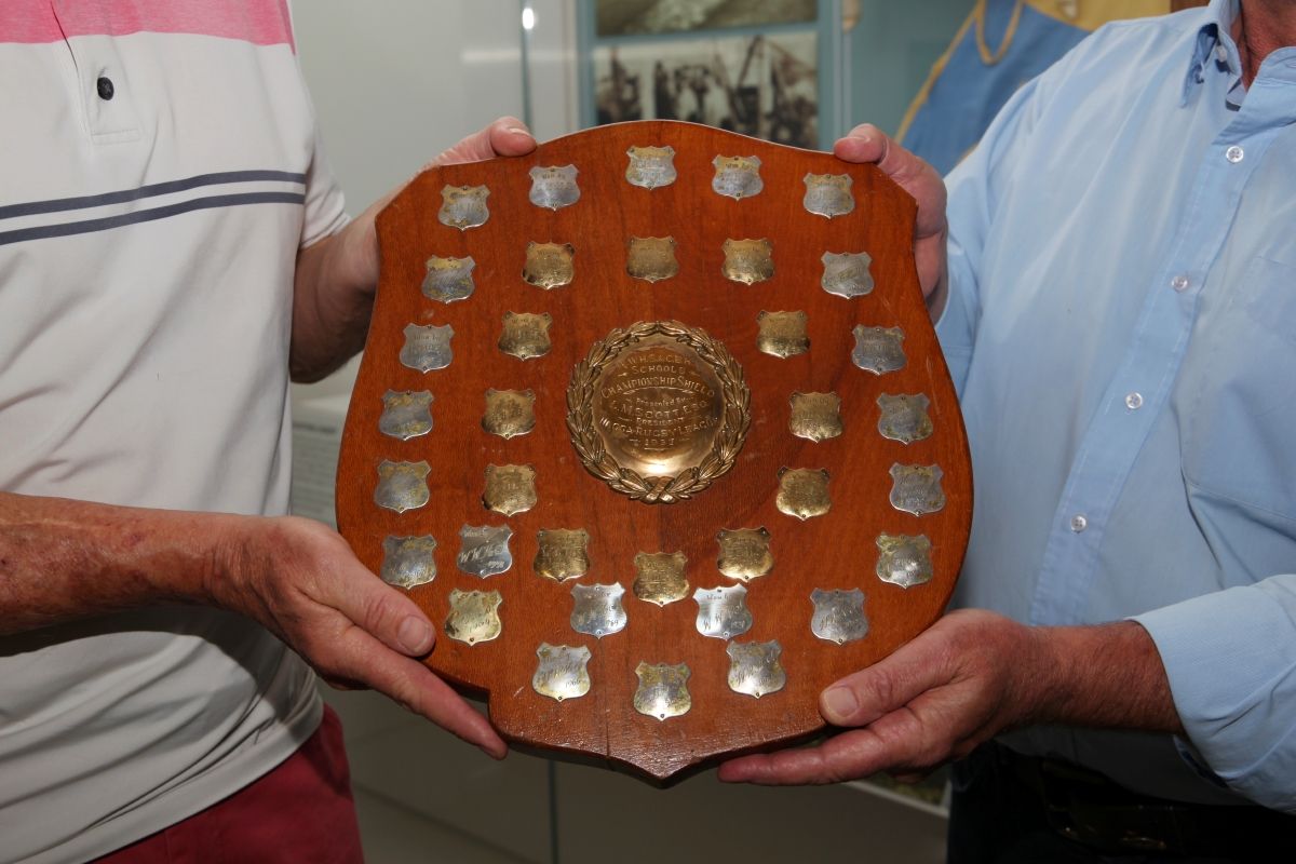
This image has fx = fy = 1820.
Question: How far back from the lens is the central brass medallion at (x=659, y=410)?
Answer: 108.2 cm.

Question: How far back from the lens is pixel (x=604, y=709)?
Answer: 101.2 cm.

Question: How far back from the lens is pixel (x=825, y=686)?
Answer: 101.8 cm.

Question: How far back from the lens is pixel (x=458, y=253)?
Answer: 111.1 cm.

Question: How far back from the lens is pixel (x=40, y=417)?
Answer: 108.4 cm.

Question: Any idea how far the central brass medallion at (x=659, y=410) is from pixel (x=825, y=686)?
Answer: 19.2 cm.

